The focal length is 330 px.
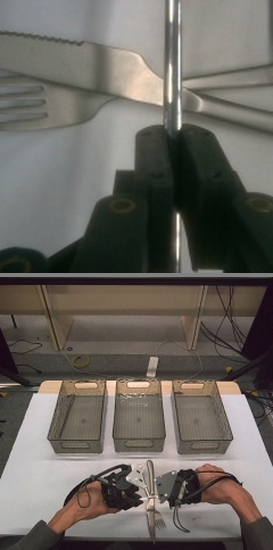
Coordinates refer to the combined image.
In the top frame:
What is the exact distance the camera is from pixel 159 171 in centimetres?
7.6

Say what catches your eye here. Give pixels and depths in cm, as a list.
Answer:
- rod (171, 38): 9.0 cm

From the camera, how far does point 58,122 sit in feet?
0.482

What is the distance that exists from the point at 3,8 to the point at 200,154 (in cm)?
11.4

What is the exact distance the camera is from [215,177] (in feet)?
0.235

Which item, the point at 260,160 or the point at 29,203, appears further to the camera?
the point at 260,160

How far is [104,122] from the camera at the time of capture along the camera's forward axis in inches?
6.09

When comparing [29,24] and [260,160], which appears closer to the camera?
[29,24]

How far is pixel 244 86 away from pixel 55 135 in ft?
0.324

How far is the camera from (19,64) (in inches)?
5.34

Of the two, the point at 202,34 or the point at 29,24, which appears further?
the point at 202,34

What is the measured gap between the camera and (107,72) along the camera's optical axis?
5.67 inches

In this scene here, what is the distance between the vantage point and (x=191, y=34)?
16.5 centimetres

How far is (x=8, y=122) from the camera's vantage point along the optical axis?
5.58 inches

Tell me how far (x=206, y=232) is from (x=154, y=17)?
0.118 metres

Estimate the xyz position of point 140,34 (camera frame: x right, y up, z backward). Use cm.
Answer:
(0.2, 4.9, -15.9)

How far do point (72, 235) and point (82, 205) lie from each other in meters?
0.014

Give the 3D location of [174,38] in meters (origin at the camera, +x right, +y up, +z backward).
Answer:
(0.010, 0.027, -0.090)
